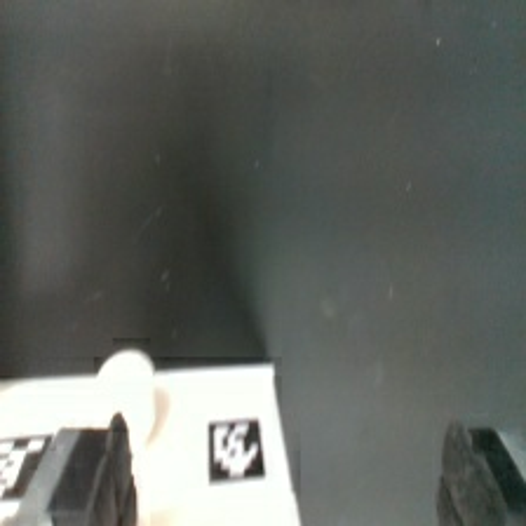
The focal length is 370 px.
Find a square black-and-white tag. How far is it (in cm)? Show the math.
Position in the image: (235, 447)
Endpoints: (210, 450), (261, 450)
Span in the image = 261 − 210 = 51 px
Real span ≈ 1.9 cm
Distance from the camera = focal length × real span / span in the image = 370 × 1.9 / 51 = 13.8 cm
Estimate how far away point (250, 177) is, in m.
0.147
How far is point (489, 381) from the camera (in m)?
0.190
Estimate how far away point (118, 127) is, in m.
0.136
